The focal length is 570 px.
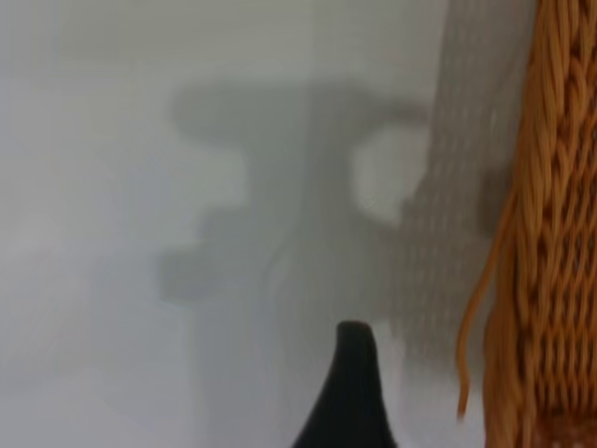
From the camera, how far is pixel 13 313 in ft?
0.905

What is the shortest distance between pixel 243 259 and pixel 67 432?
0.121 metres

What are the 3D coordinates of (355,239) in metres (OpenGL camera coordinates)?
(0.025, -0.004, -0.277)

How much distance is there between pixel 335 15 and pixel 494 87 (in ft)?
0.270

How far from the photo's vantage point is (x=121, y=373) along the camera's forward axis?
0.919ft

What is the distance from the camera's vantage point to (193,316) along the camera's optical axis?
0.913ft

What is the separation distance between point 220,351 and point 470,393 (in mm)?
126

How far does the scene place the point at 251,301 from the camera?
10.97 inches

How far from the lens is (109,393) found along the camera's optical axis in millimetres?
281

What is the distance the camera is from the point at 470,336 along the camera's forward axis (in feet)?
0.929

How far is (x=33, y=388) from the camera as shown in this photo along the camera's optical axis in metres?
0.280

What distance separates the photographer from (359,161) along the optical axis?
0.899 ft

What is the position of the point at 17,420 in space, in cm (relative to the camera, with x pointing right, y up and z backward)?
(-14.0, -9.2, -28.1)

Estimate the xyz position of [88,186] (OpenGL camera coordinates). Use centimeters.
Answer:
(-10.2, 2.1, -27.2)

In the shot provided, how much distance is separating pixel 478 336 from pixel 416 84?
12.6 cm

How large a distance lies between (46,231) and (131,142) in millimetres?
59

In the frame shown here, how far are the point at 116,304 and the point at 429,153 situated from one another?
167 mm

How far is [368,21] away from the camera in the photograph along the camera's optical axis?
0.268m
